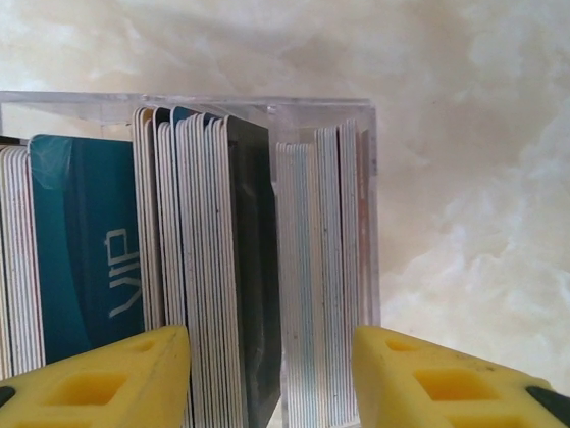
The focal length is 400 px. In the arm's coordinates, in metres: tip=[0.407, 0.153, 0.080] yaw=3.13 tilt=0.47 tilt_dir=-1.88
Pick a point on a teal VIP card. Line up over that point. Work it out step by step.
Teal VIP card: at (82, 176)
Spot straight below the gripper: (270, 341)
Offset right in the picture ≈ -0.041 m
Offset up in the picture ≈ 0.040 m
Picture right, in the arm's axes = (cos(yaw), sin(yaw)) = (cos(3.13), sin(3.13)) = (-1.000, 0.012)
Picture up, in the arm's axes = (-sin(yaw), cos(yaw)) = (-0.012, -1.000)
Move = offset right * picture right + offset up * picture up = -0.041 * (-1.000, 0.012) + 0.040 * (-0.012, -1.000) = (0.041, -0.040) m
Target = tip + move = (0.407, 0.153) + (0.041, -0.040) = (0.448, 0.113) m
Distance to move = sqrt(0.041^2 + (-0.040)^2) = 0.057 m
Already lined up (within 0.02 m)? 0.057 >= 0.02, so no
